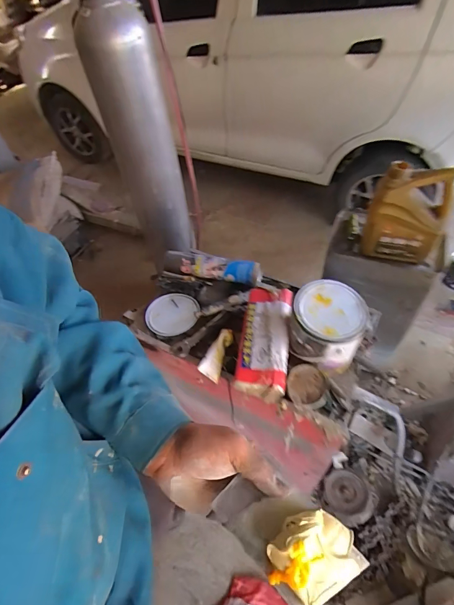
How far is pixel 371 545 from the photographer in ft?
3.609

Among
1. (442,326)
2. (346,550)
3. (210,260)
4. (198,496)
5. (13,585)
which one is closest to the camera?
(13,585)

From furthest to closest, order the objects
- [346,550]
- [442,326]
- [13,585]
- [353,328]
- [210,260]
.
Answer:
1. [442,326]
2. [210,260]
3. [353,328]
4. [346,550]
5. [13,585]

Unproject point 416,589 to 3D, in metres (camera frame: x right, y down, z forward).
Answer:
(0.588, 0.892, 1.079)

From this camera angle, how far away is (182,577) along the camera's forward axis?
45.81 inches

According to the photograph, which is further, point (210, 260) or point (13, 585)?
point (210, 260)

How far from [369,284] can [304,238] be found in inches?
36.86

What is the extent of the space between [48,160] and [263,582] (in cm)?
219.1

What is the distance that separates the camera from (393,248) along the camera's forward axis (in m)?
1.082

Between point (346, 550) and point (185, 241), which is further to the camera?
point (185, 241)

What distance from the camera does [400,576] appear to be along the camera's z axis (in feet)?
3.678

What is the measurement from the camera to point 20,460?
0.706ft

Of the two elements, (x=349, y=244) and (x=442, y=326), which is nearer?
(x=349, y=244)

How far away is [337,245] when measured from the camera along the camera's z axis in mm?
1215

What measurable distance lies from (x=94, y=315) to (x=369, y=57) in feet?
5.360

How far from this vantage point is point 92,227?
2.298 meters

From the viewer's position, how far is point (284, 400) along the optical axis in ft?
2.471

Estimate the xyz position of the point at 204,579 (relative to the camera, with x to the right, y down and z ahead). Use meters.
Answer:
(-0.073, 0.918, 1.149)

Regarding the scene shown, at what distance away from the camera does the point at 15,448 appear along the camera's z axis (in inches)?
8.39

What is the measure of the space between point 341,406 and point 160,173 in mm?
1013

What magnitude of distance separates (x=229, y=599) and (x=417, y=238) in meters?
1.258

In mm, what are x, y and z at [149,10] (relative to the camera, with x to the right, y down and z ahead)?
(-261, -987, 1174)

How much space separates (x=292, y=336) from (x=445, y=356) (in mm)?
1170
